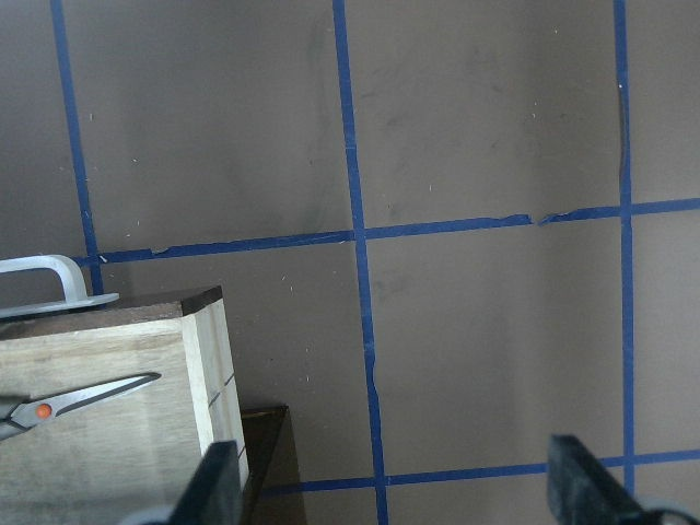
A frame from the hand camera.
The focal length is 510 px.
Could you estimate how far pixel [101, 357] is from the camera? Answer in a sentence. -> Pixel [101, 357] sits 35.0 centimetres from the camera.
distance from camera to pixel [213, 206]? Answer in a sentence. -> The image puts pixel [213, 206] at a depth of 45.6 centimetres.
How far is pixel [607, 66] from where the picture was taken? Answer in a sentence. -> The distance from the camera to pixel [607, 66] is 43.4 centimetres.
